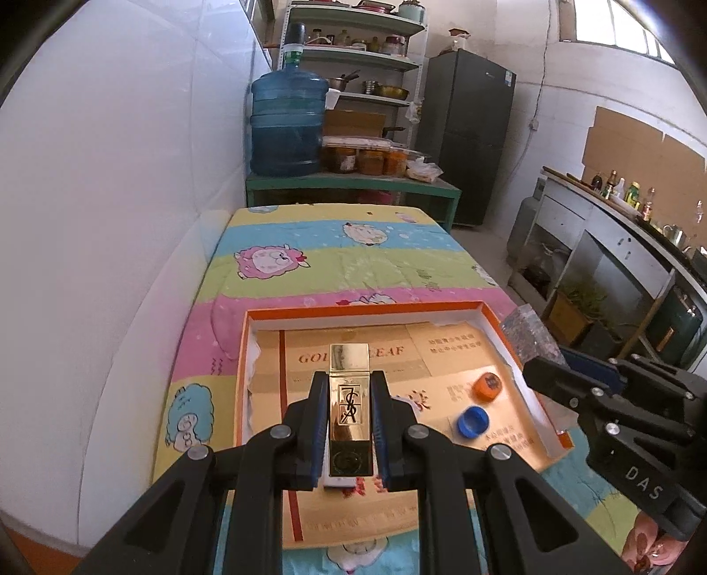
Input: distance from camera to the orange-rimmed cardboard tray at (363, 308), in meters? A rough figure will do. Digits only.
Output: 0.31
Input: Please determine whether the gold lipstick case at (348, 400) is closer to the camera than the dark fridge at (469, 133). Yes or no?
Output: yes
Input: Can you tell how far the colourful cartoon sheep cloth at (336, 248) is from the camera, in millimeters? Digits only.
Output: 472
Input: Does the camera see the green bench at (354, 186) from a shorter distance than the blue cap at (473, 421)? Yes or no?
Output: no
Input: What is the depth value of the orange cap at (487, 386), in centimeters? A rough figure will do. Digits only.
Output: 25
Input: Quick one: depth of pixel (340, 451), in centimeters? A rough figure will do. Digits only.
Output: 10
